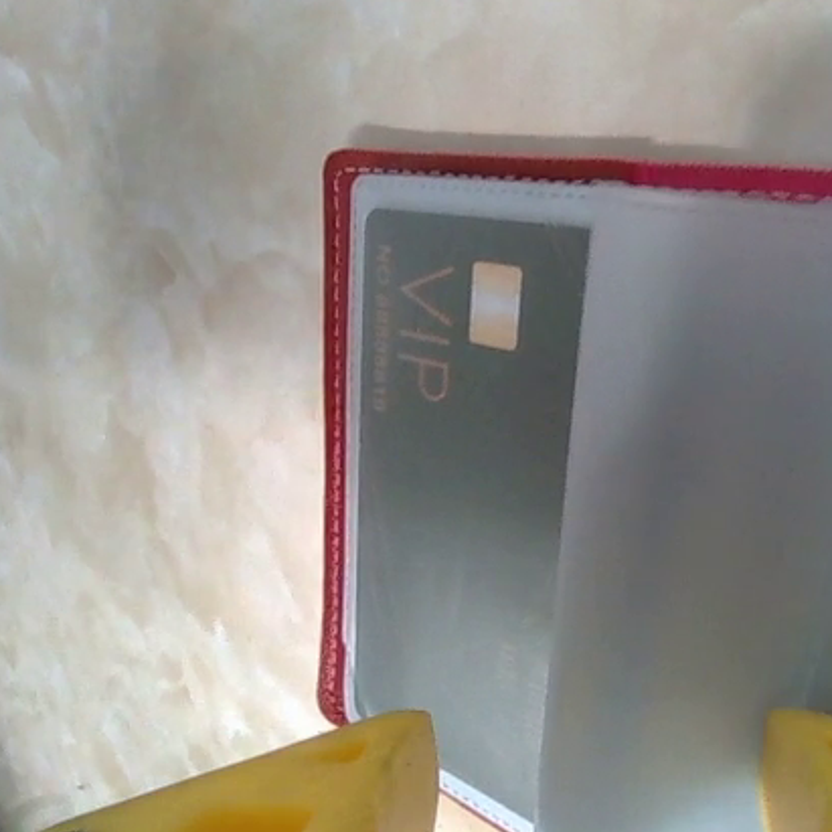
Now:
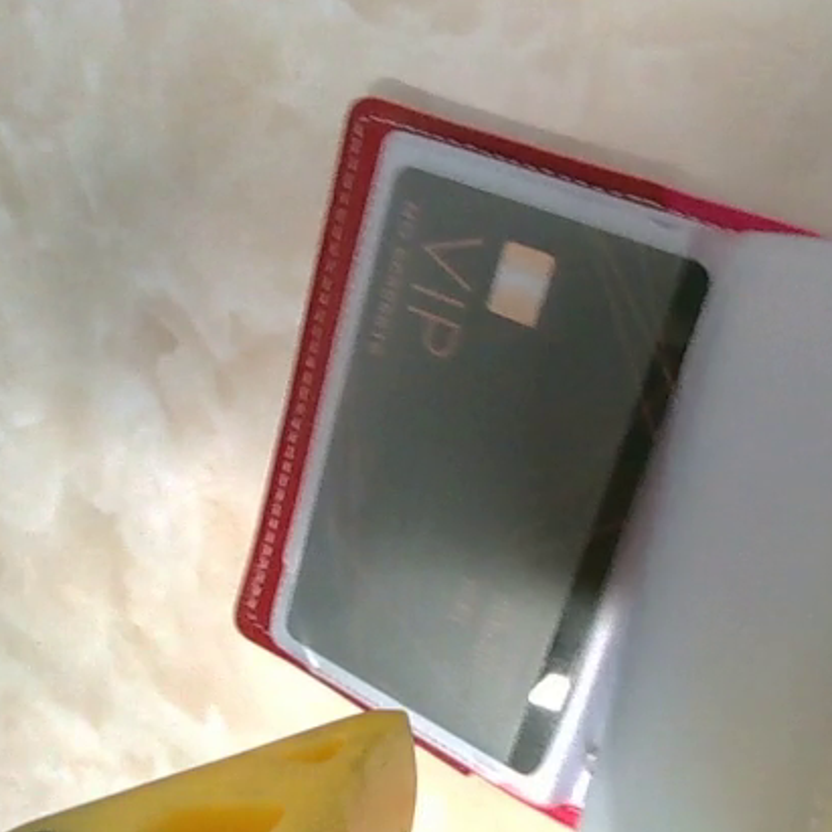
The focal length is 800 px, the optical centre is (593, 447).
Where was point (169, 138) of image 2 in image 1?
[158, 76]
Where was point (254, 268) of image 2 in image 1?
[224, 198]
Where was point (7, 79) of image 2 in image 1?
[48, 32]
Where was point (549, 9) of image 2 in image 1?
out of view
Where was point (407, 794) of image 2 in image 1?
on the gripper
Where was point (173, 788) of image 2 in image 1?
on the gripper
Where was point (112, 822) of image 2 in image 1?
on the gripper
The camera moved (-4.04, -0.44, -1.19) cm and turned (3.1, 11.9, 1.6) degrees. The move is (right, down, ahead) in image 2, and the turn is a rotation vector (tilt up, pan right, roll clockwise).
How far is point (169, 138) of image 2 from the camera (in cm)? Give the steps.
In image 1: (158, 76)
Lens distortion: small
Corrected for the turn = (158, 76) rotated by (-3.1, -11.9, -1.6) degrees = (-85, 92)
Shift in x = -85 - 169 = -254 px
Pixels from centre = -85 - 593 = -678 px
Depth = (focal length * move right - pixels from centre * move ahead) / shift = (800 * (-4.04) - (-678) * (-1.19)) / (-254) = (-3232 - 806.82) / (-254) = -4038.82 / (-254) = 15.9 cm
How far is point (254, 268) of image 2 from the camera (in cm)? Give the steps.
In image 1: (224, 198)
Lens distortion: small
Corrected for the turn = (224, 198) rotated by (-3.1, -11.9, -1.6) degrees = (-1, 230)
Shift in x = -1 - 254 = -255 px
Pixels from centre = -1 - 593 = -594 px
Depth = (focal length * move right - pixels from centre * move ahead) / shift = (800 * (-4.04) - (-594) * (-1.19)) / (-255) = (-3232 - 706.86) / (-255) = -3938.86 / (-255) = 15.4 cm
